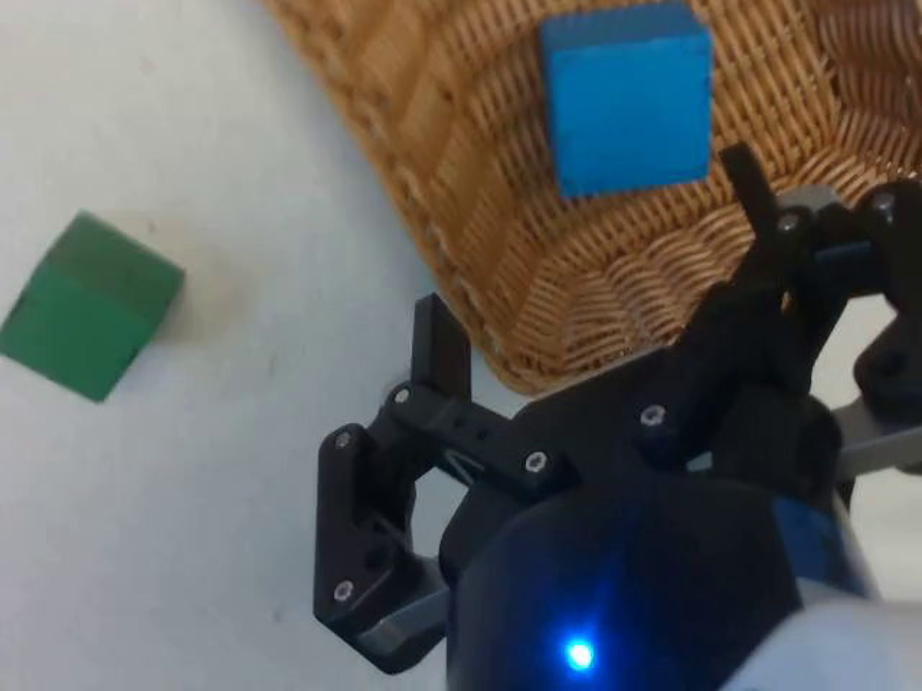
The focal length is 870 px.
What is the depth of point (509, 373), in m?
0.35
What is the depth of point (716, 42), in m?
0.32
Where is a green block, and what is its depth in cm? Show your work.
Position in the image: (90, 307)
Endpoints: (47, 378), (132, 241)
Size in pixels = sqrt((132 - 47)**2 + (378 - 241)**2) = 161 px
Actual size ~ 6.6 cm
Distance from the camera = focal length * actual size / size in pixels = 870 * 6.6 / 161 = 35.7 cm
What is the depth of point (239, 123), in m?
0.35
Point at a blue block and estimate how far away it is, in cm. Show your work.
Position in the image: (628, 95)
Endpoints: (544, 110), (713, 89)
Size in pixels = sqrt((713 - 544)**2 + (110 - 89)**2) = 170 px
Actual size ~ 5.4 cm
Distance from the camera = focal length * actual size / size in pixels = 870 * 5.4 / 170 = 27.6 cm
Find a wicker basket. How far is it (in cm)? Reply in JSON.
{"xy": [432, 130], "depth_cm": 31.8}
